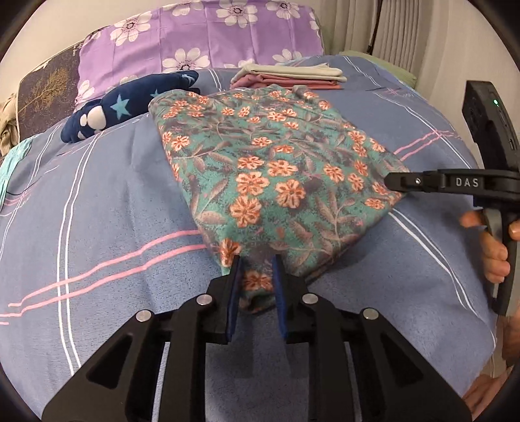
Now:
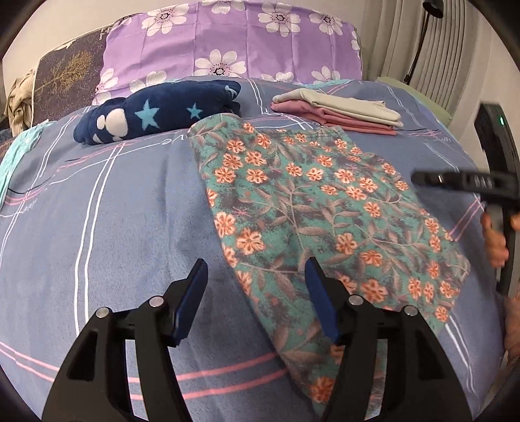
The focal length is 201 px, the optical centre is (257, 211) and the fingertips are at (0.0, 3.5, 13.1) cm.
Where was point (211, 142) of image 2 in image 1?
[162, 104]
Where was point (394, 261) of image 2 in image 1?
[308, 152]
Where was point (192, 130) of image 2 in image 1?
[151, 102]
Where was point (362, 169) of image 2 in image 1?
[284, 104]
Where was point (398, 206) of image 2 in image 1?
[319, 123]
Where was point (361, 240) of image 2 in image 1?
[276, 139]
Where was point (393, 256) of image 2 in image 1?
[307, 149]
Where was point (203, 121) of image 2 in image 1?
[159, 95]
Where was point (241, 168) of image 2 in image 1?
[183, 114]
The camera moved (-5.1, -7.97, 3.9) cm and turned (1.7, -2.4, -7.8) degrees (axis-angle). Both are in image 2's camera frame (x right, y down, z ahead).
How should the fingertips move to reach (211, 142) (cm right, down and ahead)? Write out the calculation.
Match in image 1: (162, 104)
Lens distortion: too large to triangulate
Depth ≈ 18.7 cm
Right of the camera ≈ -4.5 cm
Down from the camera ≈ -6.8 cm
From the fingertips = (right, down, depth) − fingertips = (-4.5, -6.8, 18.7) − (0.0, 3.5, 13.1) = (-4.5, -10.3, 5.6) cm
Is that point where the fingertips would close? no
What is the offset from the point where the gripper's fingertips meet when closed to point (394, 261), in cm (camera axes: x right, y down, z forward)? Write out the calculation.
Match in image 1: (308, 152)
Lens distortion: too large to triangulate
Depth ≈ 12.8 cm
Right of the camera ≈ 10.9 cm
Down from the camera ≈ 3.9 cm
From the fingertips = (right, down, depth) − fingertips = (10.9, 3.9, 12.8) − (0.0, 3.5, 13.1) = (10.9, 0.4, -0.3) cm
Is that point where the fingertips would close? no
